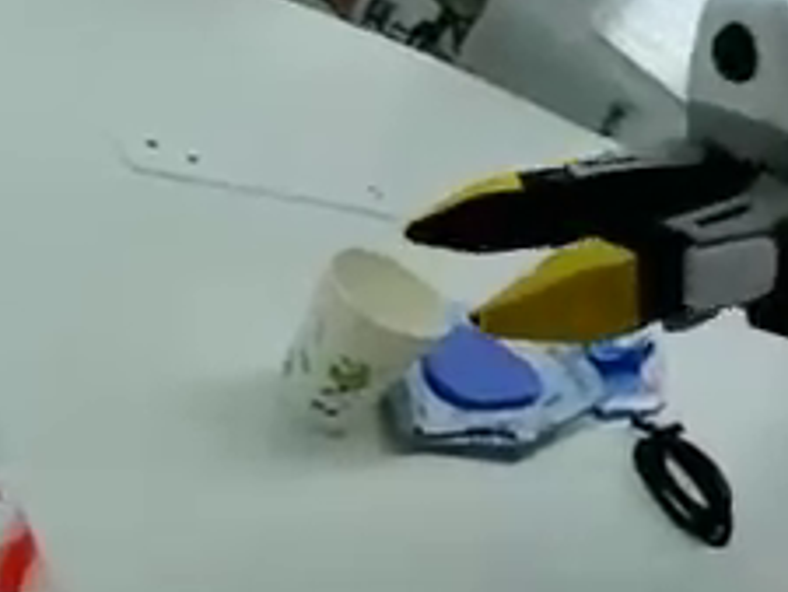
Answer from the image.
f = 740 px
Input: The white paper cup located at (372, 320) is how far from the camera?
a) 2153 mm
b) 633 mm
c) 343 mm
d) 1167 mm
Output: c
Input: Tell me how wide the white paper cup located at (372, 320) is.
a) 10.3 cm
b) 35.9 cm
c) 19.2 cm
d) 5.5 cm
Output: d
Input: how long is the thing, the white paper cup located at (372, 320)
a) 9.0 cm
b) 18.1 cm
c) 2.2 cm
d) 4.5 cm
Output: a
